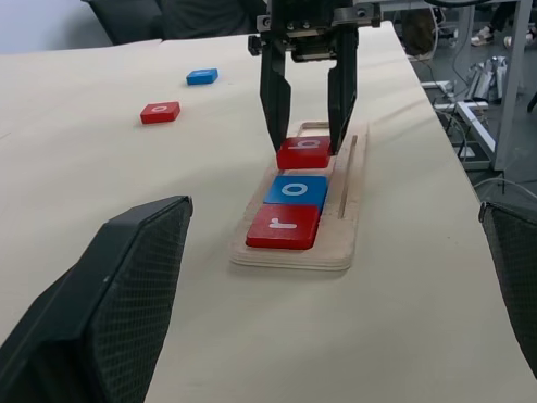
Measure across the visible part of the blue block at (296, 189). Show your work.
True span ~ 3.0 cm
Endpoints: (271, 186), (325, 194)
Apparent span = sqrt((325 - 271)**2 + (194 - 186)**2) = 55 px
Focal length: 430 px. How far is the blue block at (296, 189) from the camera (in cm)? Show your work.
Depth = focal length * true span / apparent span = 430 * 3.0 / 55 = 23.5 cm
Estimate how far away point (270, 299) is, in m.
0.176
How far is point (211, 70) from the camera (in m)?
0.487
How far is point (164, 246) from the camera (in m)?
0.083
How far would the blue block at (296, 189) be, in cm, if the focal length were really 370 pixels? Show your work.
Depth = focal length * true span / apparent span = 370 * 3.0 / 55 = 20.2 cm
